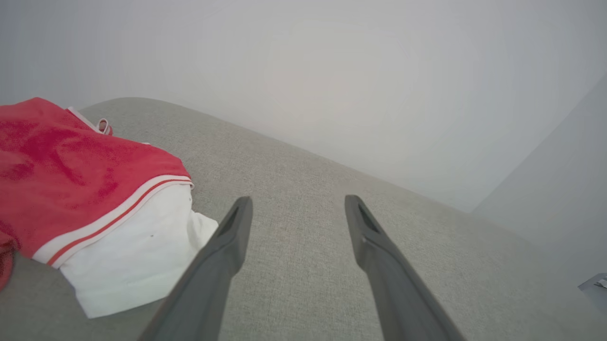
camera-to-garment seen at (80,189) minus camera-to-pixel (81,261)? Tell me briefly.
30 mm, approximately.
quick q: pixel (317,201) under 400 mm from the cam? True or false?
True.
Looking at this photo, what's the depth of pixel (518,251)? Answer in a sentence.
The depth is 369 mm.
Looking at this photo, what's the depth of pixel (166,288)? Tell me briefly.
182 mm from the camera.
How far into the scene is pixel (116,257), counting from the camera? Tell me briefly.
Around 186 mm.
Could you estimate how far pixel (200,37) is from the camera? Answer in a sentence.
Its depth is about 500 mm.
What's the z-distance of pixel (123,270) from the camera? Tell me briefly.
Somewhere near 182 mm.
What is the direct line distance between pixel (81,261) and pixel (123,270)? Tell me briefly.
Somewhere around 30 mm.
